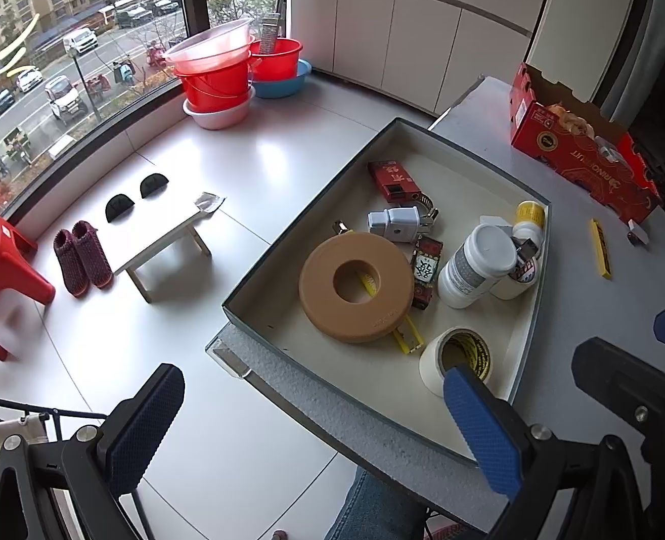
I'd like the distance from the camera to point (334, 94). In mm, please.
1386mm.

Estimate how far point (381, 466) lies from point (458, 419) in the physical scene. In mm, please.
122mm.

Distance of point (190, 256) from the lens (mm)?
873mm.

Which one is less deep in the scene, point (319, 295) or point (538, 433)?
Point (538, 433).

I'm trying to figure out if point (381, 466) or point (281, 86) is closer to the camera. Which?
Point (381, 466).

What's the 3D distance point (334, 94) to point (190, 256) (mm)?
1082mm.

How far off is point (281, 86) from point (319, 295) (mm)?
1405mm.

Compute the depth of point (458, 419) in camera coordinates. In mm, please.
93mm.

